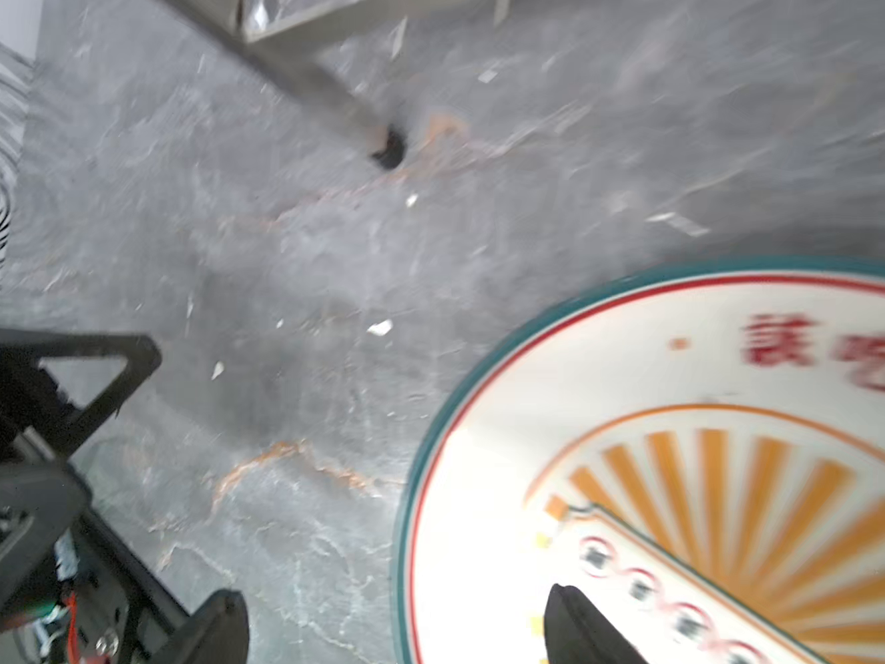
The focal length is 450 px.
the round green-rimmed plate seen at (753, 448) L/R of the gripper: right
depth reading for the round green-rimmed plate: 13 cm
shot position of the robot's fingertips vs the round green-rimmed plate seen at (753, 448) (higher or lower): lower
